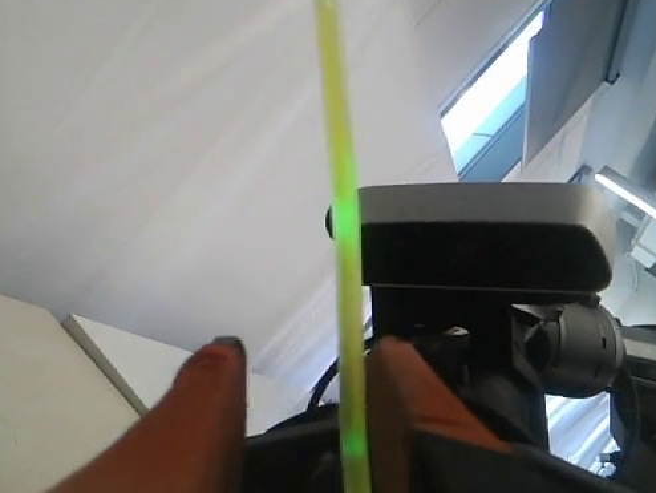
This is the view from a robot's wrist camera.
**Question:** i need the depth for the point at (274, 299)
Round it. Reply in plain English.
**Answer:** I'd say 171 centimeters.

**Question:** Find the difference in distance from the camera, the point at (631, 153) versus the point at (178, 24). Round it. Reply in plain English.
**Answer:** It's 339 centimeters deeper.

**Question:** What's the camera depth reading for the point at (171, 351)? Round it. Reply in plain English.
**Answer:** I'd say 145 centimeters.

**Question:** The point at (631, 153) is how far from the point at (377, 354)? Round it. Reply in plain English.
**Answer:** Roughly 473 centimeters.

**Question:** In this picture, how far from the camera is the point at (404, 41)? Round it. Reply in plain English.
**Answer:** Approximately 151 centimeters.

